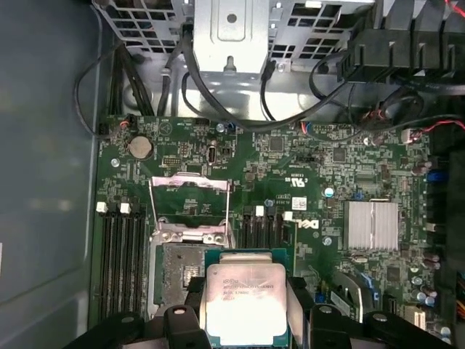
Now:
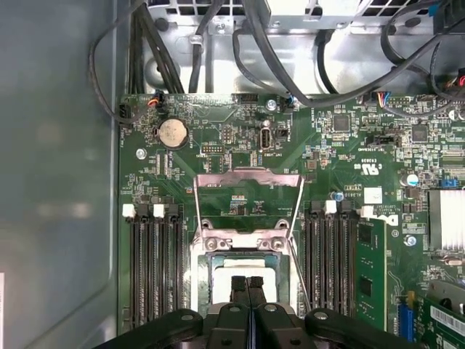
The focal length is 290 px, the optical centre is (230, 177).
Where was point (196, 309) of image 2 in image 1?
[153, 289]
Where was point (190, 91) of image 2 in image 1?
[158, 113]
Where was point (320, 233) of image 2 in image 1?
[253, 232]
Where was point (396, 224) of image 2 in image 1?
[317, 227]
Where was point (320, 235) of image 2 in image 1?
[254, 234]
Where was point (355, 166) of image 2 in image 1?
[286, 179]
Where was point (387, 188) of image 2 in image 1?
[311, 198]
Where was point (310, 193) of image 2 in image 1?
[249, 199]
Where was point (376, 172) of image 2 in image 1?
[303, 185]
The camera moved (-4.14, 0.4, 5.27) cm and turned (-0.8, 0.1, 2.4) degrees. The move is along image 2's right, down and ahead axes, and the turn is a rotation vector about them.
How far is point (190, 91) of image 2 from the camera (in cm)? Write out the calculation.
Match in image 1: (158, 113)
Lens distortion: small
With the camera's turn undone = (158, 113) rotated by (0.8, -0.1, -2.4) degrees = (155, 112)
Disparity in x = 155 - 190 = -35 px
Pixels from centre = 155 - 230 = -75 px
Depth = (focal length * move right - pixels from centre * move ahead) / disparity = (290 * (-4.14) - (-75) * 5.27) / (-35) = (-1200.6 - (-395.25)) / (-35) = -805.35 / (-35) = 23.0 cm
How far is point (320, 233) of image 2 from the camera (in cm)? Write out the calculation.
Match in image 1: (253, 232)
Lens distortion: small
With the camera's turn undone = (253, 232) rotated by (0.8, -0.1, -2.4) degrees = (255, 227)
Disparity in x = 255 - 320 = -65 px
Pixels from centre = 255 - 230 = 25 px
Depth = (focal length * move right - pixels from centre * move ahead) / disparity = (290 * (-4.14) - 25 * 5.27) / (-65) = (-1200.6 - 131.75) / (-65) = -1332.35 / (-65) = 20.5 cm
